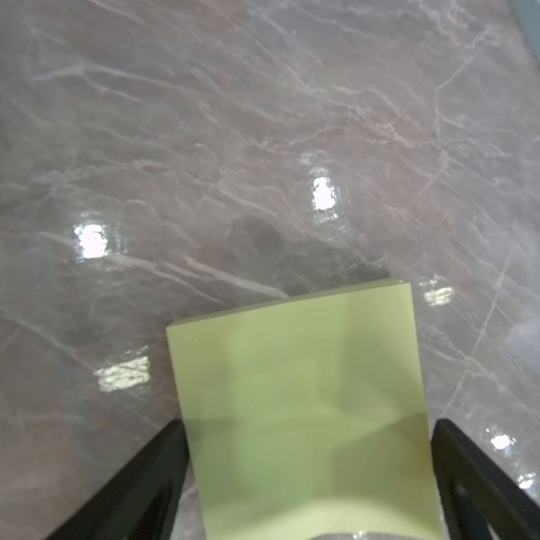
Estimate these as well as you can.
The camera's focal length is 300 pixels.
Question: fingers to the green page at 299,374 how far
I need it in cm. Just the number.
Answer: 2.0

